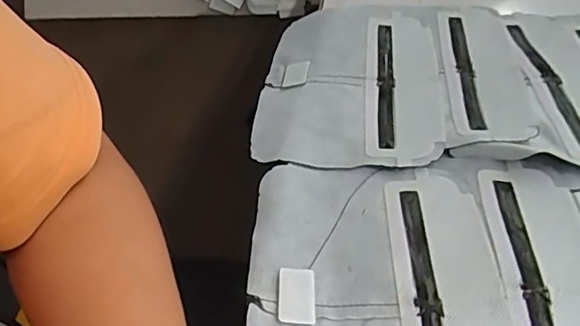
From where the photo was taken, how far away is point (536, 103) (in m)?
0.402

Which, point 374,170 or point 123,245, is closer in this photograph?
point 123,245

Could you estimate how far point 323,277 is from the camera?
0.991 ft

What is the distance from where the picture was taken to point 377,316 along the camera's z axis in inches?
11.23

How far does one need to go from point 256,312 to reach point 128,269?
70 mm

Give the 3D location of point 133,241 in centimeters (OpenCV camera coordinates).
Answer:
(-7.8, 3.9, 27.2)

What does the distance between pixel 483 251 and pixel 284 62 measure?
0.224 meters

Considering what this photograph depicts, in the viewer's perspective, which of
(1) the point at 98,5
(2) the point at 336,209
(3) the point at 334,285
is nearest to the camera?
(3) the point at 334,285

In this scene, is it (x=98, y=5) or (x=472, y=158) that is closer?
(x=472, y=158)

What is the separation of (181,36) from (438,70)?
1.349 feet

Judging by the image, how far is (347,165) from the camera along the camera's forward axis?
362 millimetres

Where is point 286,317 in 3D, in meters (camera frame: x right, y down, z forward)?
(-0.002, 0.078, 0.281)

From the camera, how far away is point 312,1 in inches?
26.50

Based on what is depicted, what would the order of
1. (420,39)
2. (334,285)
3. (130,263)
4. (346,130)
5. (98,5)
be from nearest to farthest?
(130,263) → (334,285) → (346,130) → (420,39) → (98,5)

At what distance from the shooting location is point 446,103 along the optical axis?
41.1 cm

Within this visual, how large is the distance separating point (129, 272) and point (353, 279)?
118 mm

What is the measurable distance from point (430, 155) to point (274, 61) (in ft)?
0.536

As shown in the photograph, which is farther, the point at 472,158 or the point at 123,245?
the point at 472,158

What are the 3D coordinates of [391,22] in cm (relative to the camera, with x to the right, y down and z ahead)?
(8.4, -11.7, 47.5)

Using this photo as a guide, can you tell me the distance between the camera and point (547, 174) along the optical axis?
353 millimetres

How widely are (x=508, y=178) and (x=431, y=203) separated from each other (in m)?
0.054

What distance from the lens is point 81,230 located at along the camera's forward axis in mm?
263

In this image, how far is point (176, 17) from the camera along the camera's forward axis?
2.338ft
